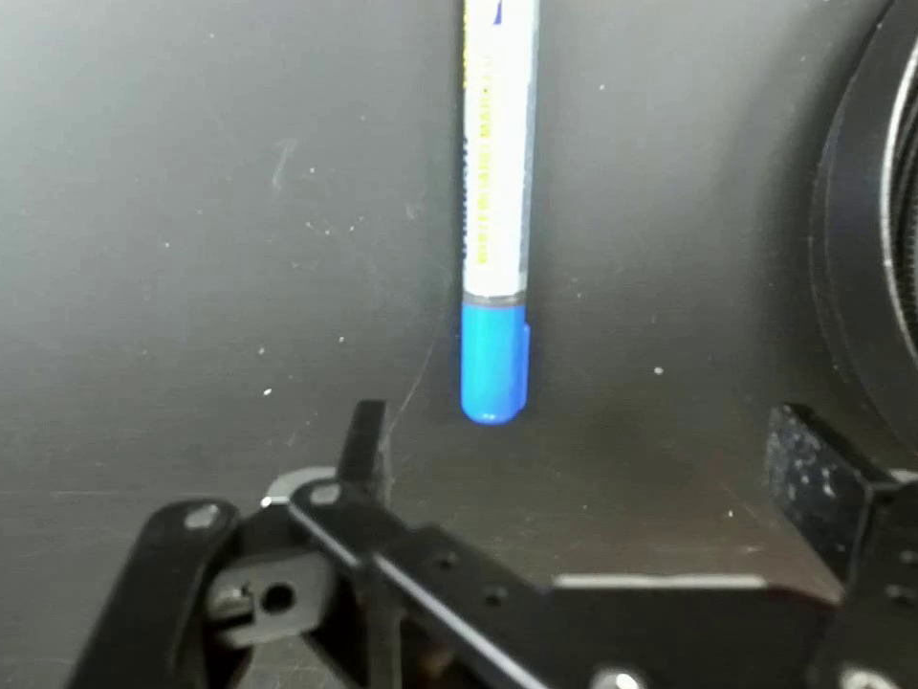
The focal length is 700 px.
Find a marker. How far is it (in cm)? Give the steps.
Location: (509, 168)
Endpoints: (465, 211), (529, 212)
Apparent size = √((529 - 465)² + (212 - 211)²) = 64 px
Physical size ≈ 1.8 cm
Depth = focal length × physical size / apparent size = 700 × 1.8 / 64 = 19.7 cm
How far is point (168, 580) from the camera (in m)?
0.094
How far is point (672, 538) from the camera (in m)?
0.239
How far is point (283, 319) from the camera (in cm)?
20.7
